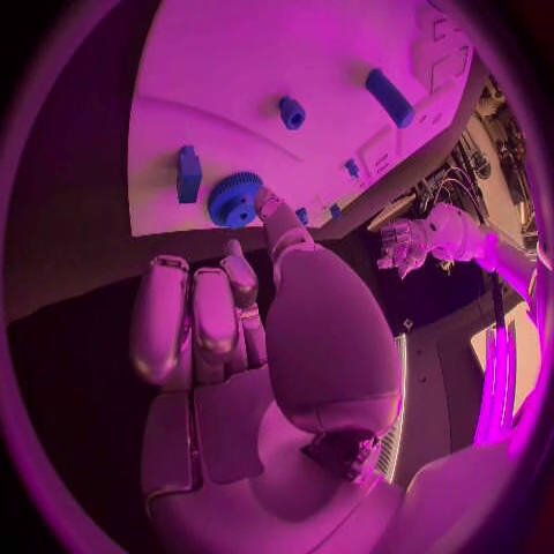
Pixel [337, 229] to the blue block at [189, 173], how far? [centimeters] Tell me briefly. Around 53.8 cm, point to point.
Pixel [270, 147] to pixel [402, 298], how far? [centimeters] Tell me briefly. Around 292.8 cm, point to point.
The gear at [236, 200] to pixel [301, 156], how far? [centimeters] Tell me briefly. Around 7.2 cm, point to point.
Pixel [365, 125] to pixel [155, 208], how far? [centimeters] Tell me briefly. Around 21.7 cm, point to point.
